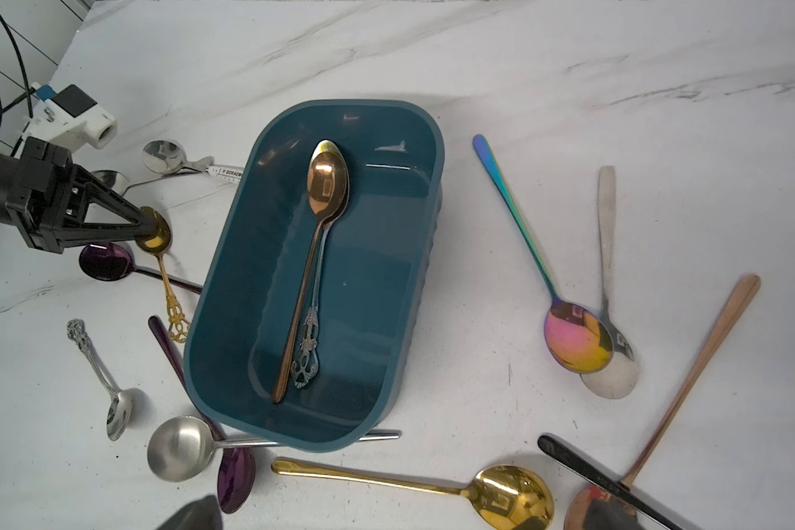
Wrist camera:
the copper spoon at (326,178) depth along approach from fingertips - 11.2 inches
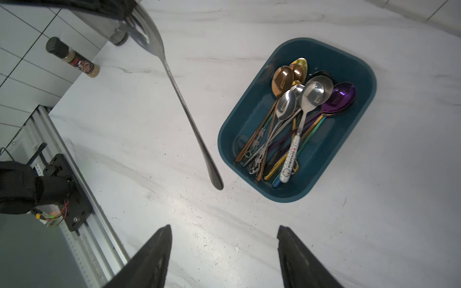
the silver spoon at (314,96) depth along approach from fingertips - 8.9 inches
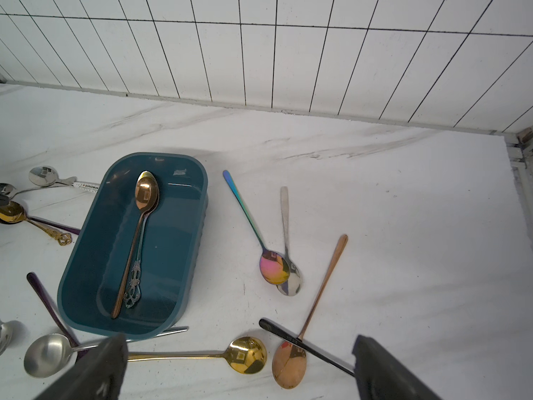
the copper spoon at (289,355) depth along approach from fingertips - 5.0 inches
